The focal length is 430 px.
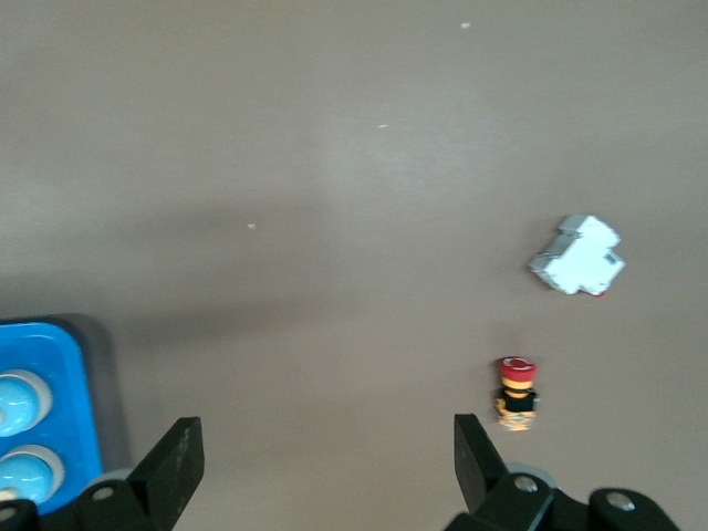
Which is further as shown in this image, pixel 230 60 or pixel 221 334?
pixel 221 334

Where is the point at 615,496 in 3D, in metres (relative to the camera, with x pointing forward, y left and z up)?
(0.096, -0.059, -0.052)

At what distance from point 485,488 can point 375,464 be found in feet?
1.387

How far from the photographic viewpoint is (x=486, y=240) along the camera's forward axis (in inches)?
18.28

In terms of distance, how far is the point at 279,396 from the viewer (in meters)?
0.474

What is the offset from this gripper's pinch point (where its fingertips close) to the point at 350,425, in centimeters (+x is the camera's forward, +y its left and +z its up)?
(32.4, -0.3, -12.1)

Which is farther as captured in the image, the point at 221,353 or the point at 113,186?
the point at 221,353

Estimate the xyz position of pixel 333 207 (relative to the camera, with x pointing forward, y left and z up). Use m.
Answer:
(0.443, 0.024, 0.062)

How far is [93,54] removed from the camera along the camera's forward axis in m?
0.398

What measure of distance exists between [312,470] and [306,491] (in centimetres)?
2.8

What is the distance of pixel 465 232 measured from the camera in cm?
46.1

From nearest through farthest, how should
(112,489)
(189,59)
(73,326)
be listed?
(112,489) < (189,59) < (73,326)

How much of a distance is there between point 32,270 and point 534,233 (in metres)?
0.524

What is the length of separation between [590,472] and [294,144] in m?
0.529

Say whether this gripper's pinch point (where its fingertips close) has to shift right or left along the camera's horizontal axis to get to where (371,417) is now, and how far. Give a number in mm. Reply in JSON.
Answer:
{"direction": "right", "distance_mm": 27}

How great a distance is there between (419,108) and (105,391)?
44.4cm

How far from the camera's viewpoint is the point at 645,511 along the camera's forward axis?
9.2 cm

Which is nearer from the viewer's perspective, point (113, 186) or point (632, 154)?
point (113, 186)

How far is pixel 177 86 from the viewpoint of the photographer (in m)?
0.409

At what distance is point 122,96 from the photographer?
1.333 feet

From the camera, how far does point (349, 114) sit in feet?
1.405

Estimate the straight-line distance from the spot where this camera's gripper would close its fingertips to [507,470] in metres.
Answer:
0.071

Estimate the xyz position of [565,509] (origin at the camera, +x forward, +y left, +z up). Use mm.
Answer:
(101, -50, -58)

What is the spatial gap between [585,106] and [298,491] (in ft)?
1.753

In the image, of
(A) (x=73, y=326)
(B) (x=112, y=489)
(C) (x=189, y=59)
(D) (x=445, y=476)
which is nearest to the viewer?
(B) (x=112, y=489)

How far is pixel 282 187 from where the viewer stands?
0.435 meters

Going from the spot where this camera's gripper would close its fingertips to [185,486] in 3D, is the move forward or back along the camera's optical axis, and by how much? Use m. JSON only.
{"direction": "back", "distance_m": 0.030}
